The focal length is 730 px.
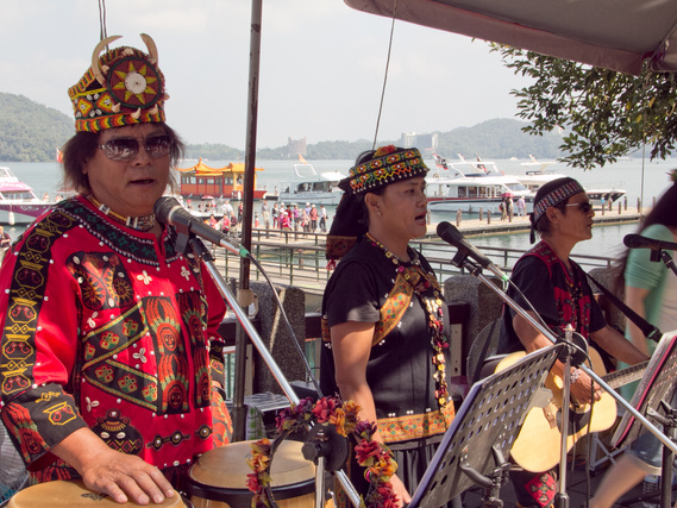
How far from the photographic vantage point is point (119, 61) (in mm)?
2062

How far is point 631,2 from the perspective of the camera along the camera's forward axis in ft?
13.3

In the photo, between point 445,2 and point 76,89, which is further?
point 445,2

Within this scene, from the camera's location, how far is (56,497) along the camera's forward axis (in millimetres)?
1677

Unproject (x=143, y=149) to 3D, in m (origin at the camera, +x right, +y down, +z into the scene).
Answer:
(-0.56, -0.30, 2.08)

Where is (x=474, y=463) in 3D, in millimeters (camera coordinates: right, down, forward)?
(372, 574, 1993)

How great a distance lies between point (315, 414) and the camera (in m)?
1.53

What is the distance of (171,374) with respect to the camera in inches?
79.9

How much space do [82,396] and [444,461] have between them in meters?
0.94

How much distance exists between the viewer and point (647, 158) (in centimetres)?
776

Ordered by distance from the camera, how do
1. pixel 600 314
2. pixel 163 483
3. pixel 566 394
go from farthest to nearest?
pixel 600 314 → pixel 566 394 → pixel 163 483

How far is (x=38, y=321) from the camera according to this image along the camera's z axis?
5.87 ft

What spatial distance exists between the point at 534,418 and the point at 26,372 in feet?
7.93

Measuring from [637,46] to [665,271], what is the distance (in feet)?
5.14

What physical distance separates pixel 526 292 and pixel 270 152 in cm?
3960

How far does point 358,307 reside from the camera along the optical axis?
255 cm

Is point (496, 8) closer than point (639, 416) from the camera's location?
No

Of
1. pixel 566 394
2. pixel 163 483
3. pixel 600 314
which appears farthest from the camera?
pixel 600 314

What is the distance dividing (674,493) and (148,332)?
4.29 metres

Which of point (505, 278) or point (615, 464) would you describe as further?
point (615, 464)

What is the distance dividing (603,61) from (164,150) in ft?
11.6

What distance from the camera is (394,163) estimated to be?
109 inches

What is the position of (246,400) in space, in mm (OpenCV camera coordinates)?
(-574, 917, 4566)
